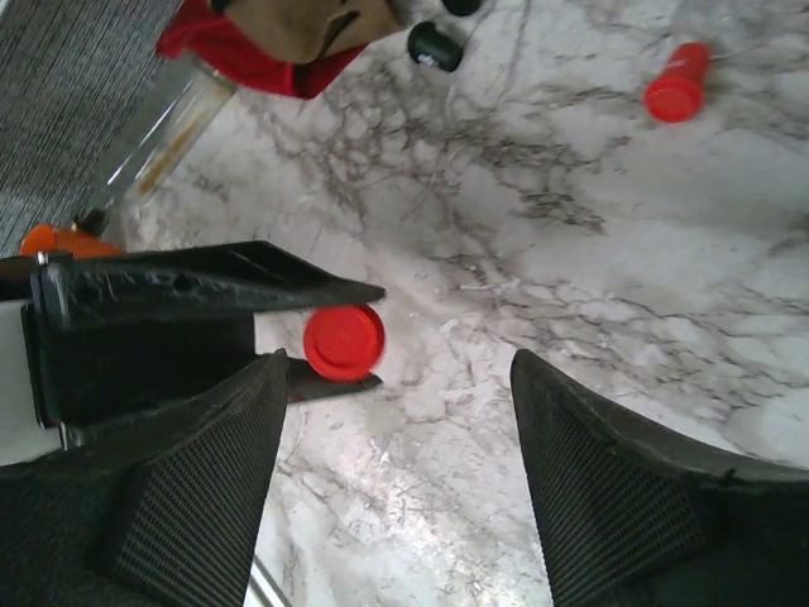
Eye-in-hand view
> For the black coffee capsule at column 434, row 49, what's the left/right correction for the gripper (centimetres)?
Just about 2.8cm to the right.
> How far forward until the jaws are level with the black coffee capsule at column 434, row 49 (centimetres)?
Around 35.3cm forward.
